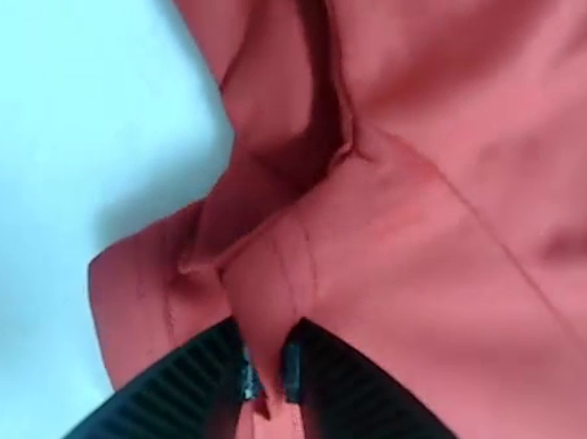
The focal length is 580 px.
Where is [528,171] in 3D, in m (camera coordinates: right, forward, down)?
(0.054, 0.134, -0.011)

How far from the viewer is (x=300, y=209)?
128 millimetres

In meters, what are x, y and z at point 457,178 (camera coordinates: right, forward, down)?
(0.037, 0.132, -0.009)

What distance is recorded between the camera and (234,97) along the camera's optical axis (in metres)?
0.12

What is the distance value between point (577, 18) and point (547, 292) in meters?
0.06

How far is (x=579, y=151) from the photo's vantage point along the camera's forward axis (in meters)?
0.13

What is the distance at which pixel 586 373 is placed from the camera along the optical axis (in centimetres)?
14.8

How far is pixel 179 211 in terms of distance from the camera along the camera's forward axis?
0.13m

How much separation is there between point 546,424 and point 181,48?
12.9cm

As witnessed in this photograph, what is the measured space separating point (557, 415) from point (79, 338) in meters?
0.12

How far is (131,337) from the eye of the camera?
0.444ft

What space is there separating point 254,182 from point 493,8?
62 millimetres

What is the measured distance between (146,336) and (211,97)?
5.7 cm

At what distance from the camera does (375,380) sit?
4.13 inches

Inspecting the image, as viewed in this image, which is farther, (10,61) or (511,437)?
(511,437)

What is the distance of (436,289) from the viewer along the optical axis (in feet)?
0.46

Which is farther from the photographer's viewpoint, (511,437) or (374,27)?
(511,437)

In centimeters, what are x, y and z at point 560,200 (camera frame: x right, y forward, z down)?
(6.2, 13.6, -0.4)

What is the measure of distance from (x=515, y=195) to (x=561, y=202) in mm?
12

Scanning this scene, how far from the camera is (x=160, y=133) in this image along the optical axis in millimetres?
127
